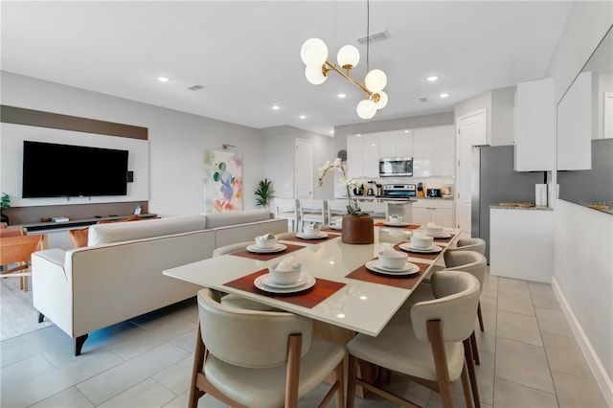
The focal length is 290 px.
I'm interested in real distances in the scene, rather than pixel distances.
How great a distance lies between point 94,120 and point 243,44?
312 cm

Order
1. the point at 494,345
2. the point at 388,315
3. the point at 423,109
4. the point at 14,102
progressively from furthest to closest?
the point at 423,109, the point at 14,102, the point at 494,345, the point at 388,315

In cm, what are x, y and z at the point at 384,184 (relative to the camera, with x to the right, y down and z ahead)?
(183, -46, 690)

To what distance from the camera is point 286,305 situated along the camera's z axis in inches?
41.3

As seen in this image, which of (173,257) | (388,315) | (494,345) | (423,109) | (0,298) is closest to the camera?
(388,315)

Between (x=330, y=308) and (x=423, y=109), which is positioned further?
(x=423, y=109)

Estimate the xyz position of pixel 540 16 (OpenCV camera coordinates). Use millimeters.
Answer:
(2152, -1721, 2697)

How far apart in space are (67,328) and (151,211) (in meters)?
3.71

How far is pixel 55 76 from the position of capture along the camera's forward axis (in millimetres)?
4004

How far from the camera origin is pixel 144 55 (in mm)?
3393

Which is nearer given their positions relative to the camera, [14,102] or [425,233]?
[425,233]

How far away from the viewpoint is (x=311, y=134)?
8336 millimetres

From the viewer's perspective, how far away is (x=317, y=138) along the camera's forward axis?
8.66 m

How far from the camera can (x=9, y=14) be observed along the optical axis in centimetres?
259

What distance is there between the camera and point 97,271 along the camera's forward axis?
2.09 m

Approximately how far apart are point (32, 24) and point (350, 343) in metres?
3.87

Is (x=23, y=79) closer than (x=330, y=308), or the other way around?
(x=330, y=308)

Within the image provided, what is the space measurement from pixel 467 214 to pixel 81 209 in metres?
6.37

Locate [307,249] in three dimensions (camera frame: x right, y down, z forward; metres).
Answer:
(0.01, 0.30, 1.90)

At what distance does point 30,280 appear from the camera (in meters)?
3.59

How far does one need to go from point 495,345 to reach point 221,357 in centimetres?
208

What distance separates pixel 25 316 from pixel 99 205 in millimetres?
2554

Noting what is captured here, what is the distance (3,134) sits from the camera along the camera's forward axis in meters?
3.82
